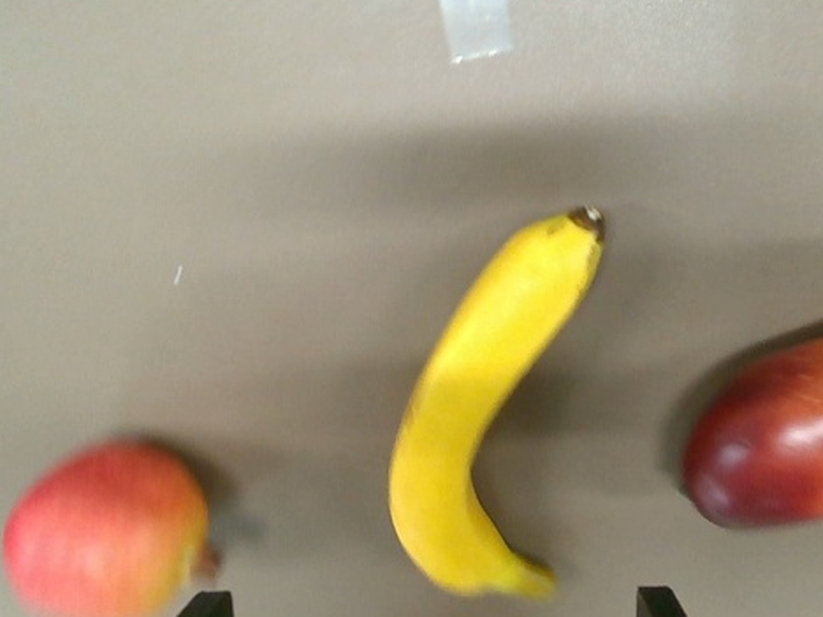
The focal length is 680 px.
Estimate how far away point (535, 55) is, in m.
0.247
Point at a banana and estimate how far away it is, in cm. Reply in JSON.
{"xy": [477, 419], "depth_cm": 26.9}
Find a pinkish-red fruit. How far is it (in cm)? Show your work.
Pixel: (106, 535)
Endpoints: (58, 466), (161, 611)
Size in pixels = √((161 − 58)² + (611 − 466)²) = 178 px
Actual size ≈ 7.5 cm
Depth = focal length × actual size ÷ size in pixels = 680 × 7.5 ÷ 178 = 28.7 cm
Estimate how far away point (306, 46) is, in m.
0.250
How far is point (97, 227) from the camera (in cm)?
28.3
